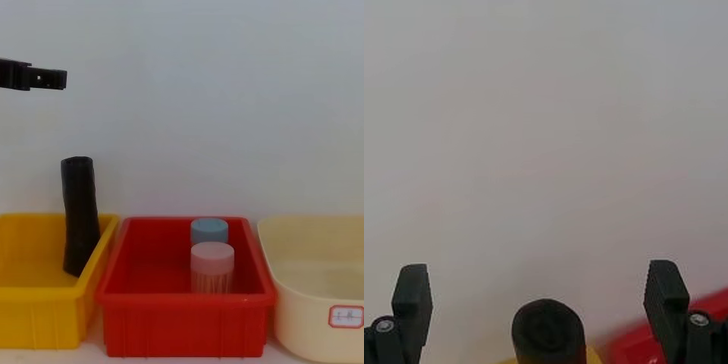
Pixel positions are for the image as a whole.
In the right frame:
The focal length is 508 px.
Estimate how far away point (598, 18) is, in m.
0.265
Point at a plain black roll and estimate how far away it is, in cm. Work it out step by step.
Location: (548, 333)
Edge pixels: (514, 345), (584, 340)
Apparent span = √((584 - 514)² + (345 - 340)²) = 70 px
Real span ≈ 4.1 cm
Depth = focal length · real span / apparent span = 508 · 4.1 / 70 = 29.8 cm
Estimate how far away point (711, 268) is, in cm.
40.0
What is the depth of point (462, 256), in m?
0.324
